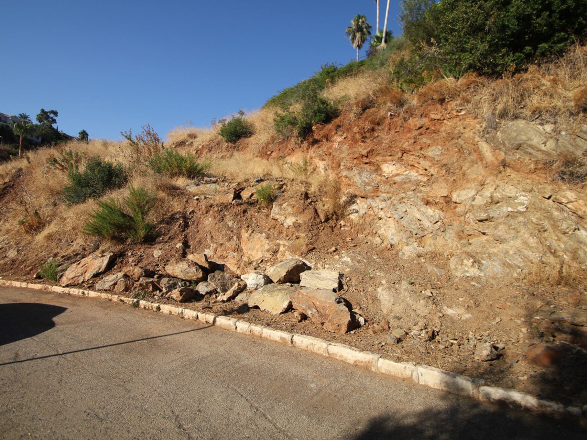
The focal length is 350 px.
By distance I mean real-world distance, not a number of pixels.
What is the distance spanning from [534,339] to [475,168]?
3.72 m

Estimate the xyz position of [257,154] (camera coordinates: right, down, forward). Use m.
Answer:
(-1.42, -2.55, 13.56)

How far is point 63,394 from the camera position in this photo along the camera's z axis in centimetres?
371

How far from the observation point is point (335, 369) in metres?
4.73

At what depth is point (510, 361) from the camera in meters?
4.74

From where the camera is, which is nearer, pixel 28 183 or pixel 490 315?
pixel 490 315

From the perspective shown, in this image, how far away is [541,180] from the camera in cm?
663

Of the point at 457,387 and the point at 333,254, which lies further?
the point at 333,254

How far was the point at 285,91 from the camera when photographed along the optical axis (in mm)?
17451

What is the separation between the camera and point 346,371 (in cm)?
470

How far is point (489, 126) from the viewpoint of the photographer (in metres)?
7.47

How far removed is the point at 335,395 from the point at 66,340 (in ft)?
13.8

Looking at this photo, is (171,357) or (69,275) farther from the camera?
(69,275)

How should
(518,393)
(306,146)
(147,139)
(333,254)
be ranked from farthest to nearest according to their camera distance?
(147,139) > (306,146) > (333,254) > (518,393)

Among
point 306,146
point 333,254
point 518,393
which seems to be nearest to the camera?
point 518,393

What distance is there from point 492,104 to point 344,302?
532 centimetres

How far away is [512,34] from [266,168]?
734cm

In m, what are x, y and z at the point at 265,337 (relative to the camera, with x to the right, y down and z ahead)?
(-0.47, 1.94, 5.77)

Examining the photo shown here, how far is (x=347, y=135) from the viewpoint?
10.4 meters

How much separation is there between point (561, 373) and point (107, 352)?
231 inches

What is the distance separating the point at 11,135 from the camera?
139 feet

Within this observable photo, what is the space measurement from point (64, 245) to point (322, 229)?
7.75 metres

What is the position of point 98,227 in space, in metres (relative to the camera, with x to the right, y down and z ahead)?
(-5.42, 0.20, 9.47)
